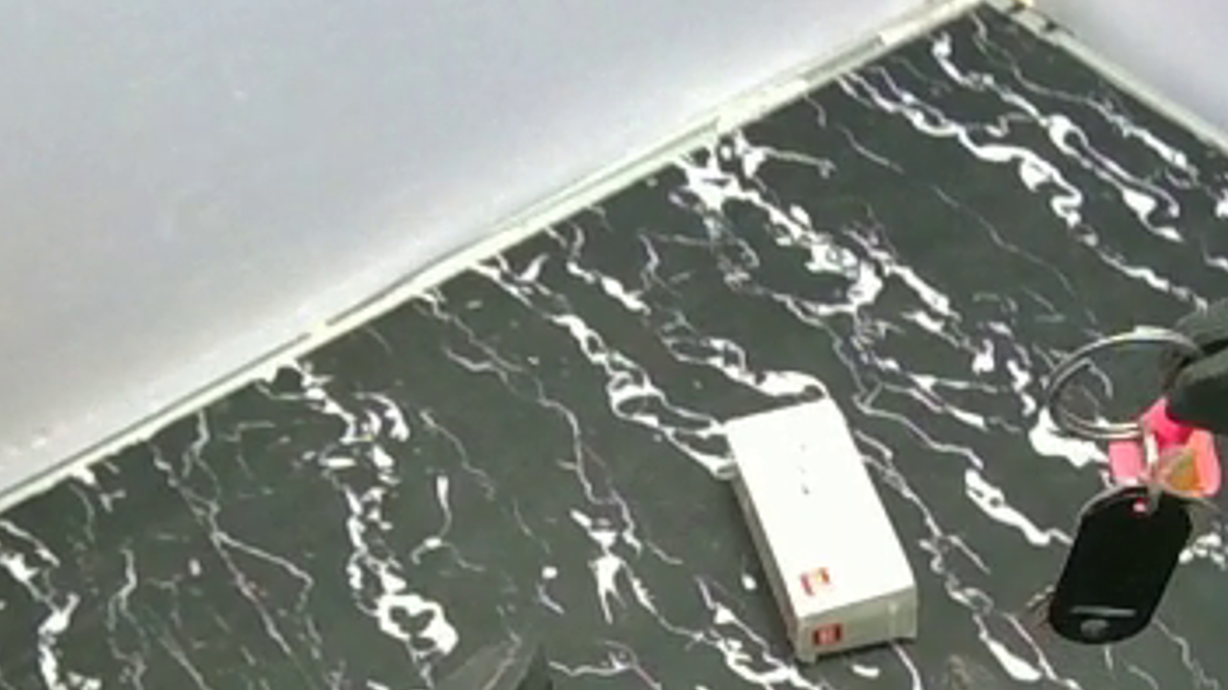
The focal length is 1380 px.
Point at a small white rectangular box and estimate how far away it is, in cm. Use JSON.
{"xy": [830, 551], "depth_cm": 58.6}
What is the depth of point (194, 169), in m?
0.64
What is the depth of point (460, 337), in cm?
71.2
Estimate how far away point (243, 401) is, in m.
0.69
